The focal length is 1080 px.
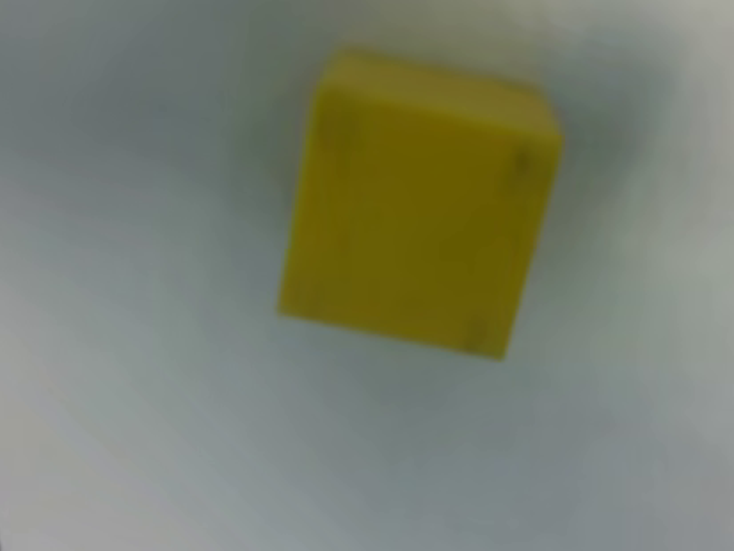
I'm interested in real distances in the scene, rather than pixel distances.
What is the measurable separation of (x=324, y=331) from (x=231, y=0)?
77mm

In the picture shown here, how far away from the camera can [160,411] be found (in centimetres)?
26.3

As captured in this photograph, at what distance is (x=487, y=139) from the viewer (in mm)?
181

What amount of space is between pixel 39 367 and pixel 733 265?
0.527 ft

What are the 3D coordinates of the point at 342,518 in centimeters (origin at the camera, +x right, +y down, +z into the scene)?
(-0.6, 5.9, 26.9)

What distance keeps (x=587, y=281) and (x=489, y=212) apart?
0.190 ft

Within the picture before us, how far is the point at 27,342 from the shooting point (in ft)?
0.85

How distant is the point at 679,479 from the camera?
0.832 feet

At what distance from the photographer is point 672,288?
234 mm

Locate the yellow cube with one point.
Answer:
(416, 207)

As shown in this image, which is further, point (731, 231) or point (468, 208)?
point (731, 231)

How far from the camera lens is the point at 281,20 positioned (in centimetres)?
21.9

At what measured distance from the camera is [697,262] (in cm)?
23.1

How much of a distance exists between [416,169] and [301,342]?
7.8 cm

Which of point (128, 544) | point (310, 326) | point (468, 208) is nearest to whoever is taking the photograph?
point (468, 208)

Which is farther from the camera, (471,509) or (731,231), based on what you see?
(471,509)

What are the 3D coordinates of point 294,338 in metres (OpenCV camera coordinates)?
(-0.017, 0.015, 0.250)

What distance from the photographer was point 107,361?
0.849ft
